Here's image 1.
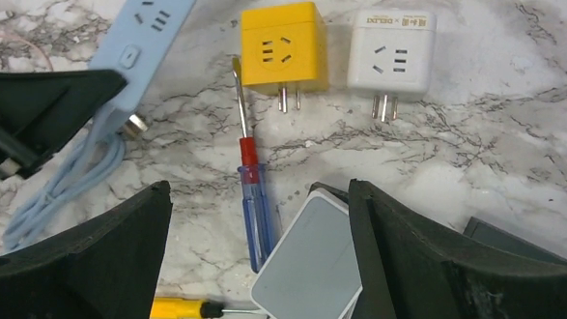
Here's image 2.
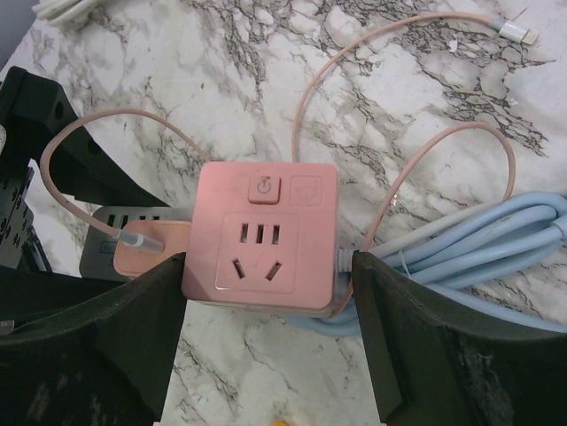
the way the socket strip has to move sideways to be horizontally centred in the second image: right.
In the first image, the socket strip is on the left.
